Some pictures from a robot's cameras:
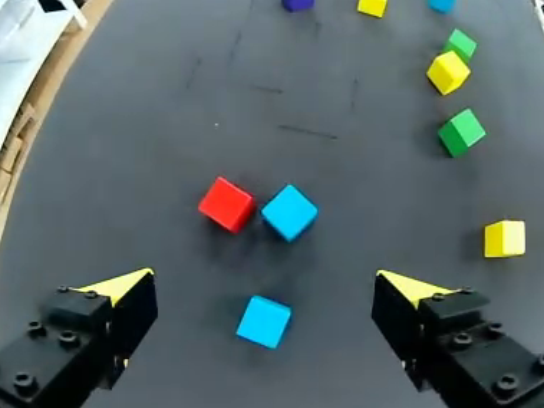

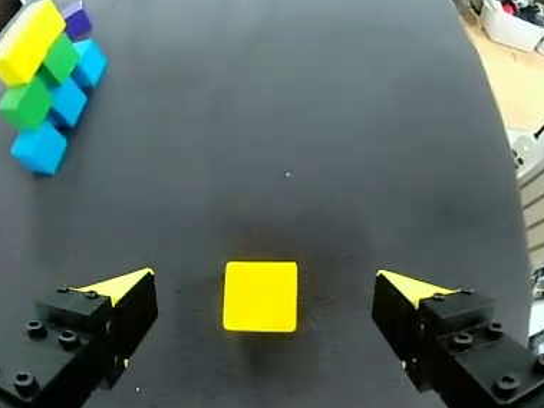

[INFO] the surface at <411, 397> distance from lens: 124 mm
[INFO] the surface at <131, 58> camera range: 222 mm
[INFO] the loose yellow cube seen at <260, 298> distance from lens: 121 mm
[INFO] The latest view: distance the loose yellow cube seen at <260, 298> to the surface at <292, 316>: 15 mm
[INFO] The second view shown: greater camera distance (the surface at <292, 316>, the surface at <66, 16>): the surface at <66, 16>
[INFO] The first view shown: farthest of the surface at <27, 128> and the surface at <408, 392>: the surface at <27, 128>
